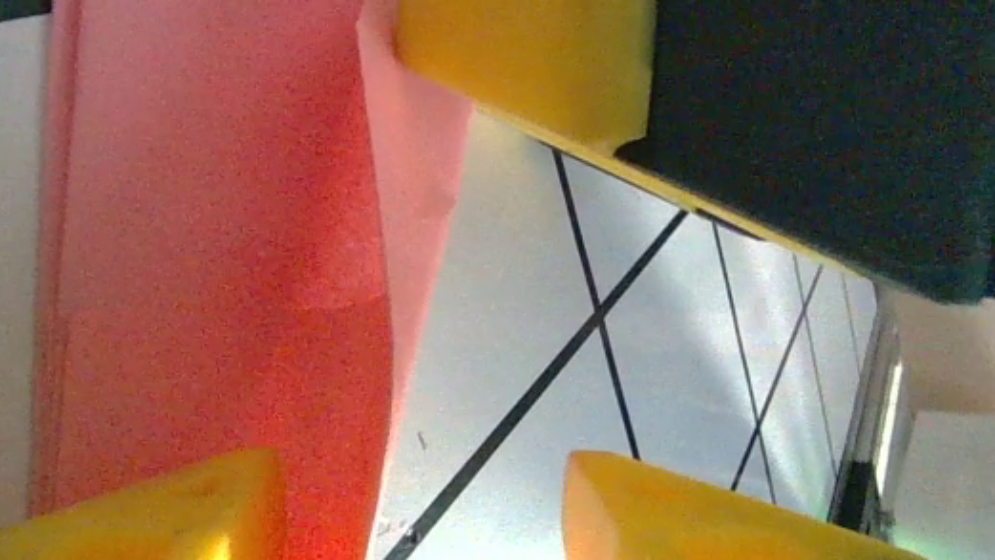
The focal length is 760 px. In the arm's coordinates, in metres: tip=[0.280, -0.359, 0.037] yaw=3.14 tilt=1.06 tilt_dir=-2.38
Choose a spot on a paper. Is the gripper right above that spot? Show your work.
Paper: at (251, 169)
Going straight down, the gripper lands at: (274, 465)
Gap right in the image ≈ -0.008 m
Gap up in the image ≈ 0.043 m
Image right, in the arm's axes = (cos(yaw), sin(yaw)) = (cos(3.14), sin(3.14)) = (-1.000, 0.002)
Image up, in the arm's axes = (-sin(yaw), cos(yaw)) = (-0.002, -1.000)
Move = gap right · image right + gap up · image up = -0.008 · (-1.000, 0.002) + 0.043 · (-0.002, -1.000) = (0.008, -0.043) m
Goal = tip + move = (0.280, -0.359) + (0.008, -0.043) = (0.288, -0.402) m
Distance to move = √(0.008² + (-0.043)²) = 0.044 m
Lined up (within 0.02 m)? 0.044 ≥ 0.02, so no
